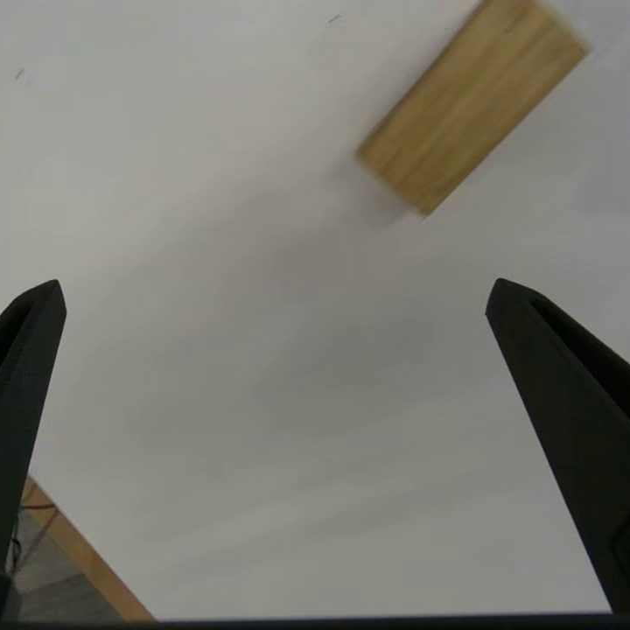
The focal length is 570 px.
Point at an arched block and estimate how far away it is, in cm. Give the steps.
Pixel: (471, 104)
Edges: (433, 63), (507, 135)
Apparent size = sqrt((507 - 433)^2 + (135 - 63)^2) = 103 px
Physical size ≈ 2.9 cm
Depth = focal length * physical size / apparent size = 570 * 2.9 / 103 = 16.0 cm
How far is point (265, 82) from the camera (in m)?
0.199
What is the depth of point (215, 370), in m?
0.255
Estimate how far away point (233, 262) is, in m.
0.231
